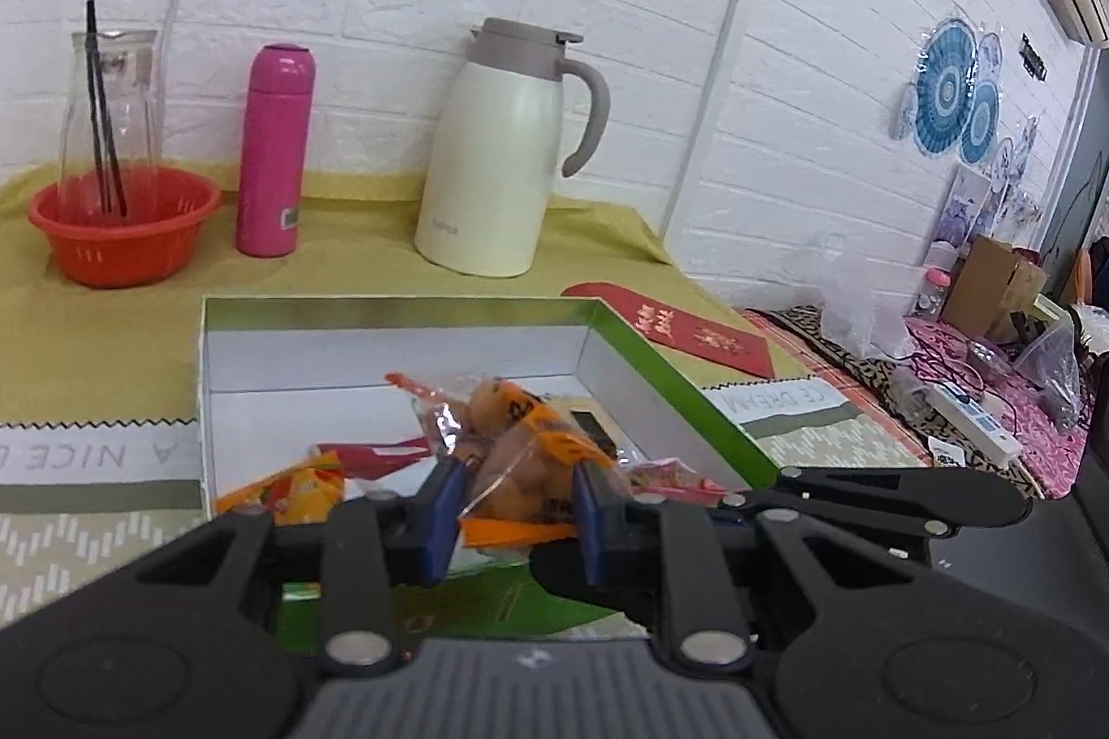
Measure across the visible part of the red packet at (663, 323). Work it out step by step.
Real span ~ 22.9 cm
Edge pixels: (566, 289), (771, 362)
Apparent span = sqrt((771 - 566)**2 + (362 - 289)**2) = 218 px
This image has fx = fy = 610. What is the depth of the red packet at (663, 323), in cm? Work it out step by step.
Depth = focal length * real span / apparent span = 610 * 22.9 / 218 = 64.1 cm
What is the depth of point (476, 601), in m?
0.21
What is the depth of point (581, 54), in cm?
67.4
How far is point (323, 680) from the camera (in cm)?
5.4
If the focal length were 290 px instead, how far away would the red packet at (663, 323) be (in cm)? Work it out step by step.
Depth = focal length * real span / apparent span = 290 * 22.9 / 218 = 30.5 cm
